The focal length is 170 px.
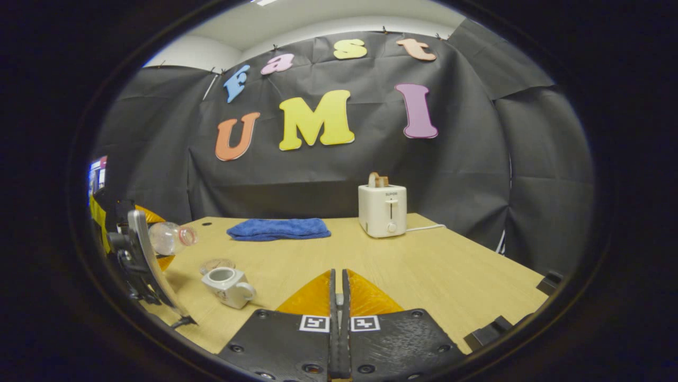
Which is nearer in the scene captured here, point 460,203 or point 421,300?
point 421,300

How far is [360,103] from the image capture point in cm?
69.3

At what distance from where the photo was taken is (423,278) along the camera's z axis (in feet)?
0.85

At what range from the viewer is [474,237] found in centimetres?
57.3

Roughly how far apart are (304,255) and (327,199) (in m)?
0.40

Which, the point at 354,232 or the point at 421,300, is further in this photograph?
the point at 354,232

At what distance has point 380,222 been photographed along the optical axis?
49.6 centimetres

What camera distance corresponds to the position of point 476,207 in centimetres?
58.1

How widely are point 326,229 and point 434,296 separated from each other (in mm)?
429

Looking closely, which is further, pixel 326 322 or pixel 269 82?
pixel 269 82

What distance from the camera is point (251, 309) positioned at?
178 mm

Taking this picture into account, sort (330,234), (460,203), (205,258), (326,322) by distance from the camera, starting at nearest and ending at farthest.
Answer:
1. (326,322)
2. (205,258)
3. (330,234)
4. (460,203)

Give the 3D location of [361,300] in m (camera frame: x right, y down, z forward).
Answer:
(0.013, 0.076, 0.088)

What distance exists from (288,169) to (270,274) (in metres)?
0.59

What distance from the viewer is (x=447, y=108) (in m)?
0.56

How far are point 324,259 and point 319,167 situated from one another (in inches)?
19.57

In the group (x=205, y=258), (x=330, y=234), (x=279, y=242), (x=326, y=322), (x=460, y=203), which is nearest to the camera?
(x=326, y=322)

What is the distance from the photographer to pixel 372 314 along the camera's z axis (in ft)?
0.23

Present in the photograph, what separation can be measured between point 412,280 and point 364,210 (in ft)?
1.14

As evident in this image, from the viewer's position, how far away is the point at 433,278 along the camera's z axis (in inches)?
9.84

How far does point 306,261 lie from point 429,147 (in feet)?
2.21

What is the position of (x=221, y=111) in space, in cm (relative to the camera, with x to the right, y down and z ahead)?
(-85.2, -67.0, 84.4)

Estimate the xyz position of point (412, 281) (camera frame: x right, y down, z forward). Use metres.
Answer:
(0.131, 0.182, 0.257)
